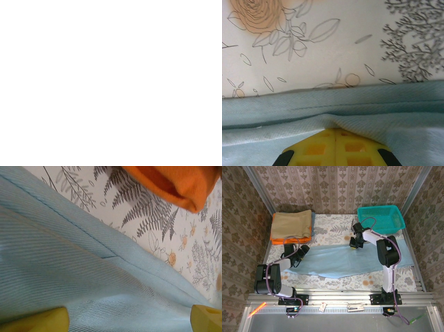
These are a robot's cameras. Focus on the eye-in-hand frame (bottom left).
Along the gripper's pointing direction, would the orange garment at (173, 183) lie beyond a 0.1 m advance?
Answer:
No.
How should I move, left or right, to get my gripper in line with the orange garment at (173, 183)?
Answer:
Right.
